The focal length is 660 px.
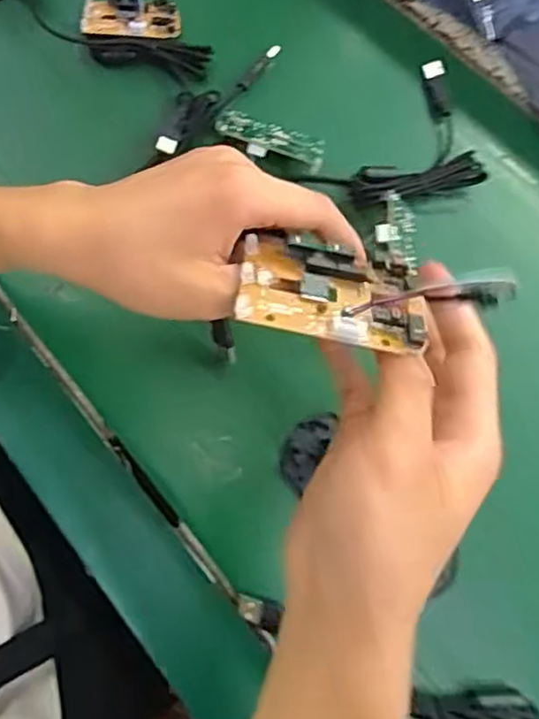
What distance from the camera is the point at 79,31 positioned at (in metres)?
0.470

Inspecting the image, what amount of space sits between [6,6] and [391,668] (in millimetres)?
499

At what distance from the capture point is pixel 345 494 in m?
0.302

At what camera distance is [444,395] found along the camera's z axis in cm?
32.6

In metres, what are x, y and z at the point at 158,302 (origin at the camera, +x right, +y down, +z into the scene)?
(-0.053, -0.028, 0.304)

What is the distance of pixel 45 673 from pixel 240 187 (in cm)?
40.1

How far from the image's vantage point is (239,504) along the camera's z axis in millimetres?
491

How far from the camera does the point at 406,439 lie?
0.292 m

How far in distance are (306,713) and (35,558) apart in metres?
0.311

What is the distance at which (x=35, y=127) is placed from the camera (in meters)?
0.521

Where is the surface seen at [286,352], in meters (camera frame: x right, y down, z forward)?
(0.006, -0.011, 0.452)

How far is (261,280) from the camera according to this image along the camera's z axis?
0.298m

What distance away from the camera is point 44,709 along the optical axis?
1.616ft

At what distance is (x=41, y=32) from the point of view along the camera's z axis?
471 mm

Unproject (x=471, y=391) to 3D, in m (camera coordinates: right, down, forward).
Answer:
(0.080, 0.006, 0.320)
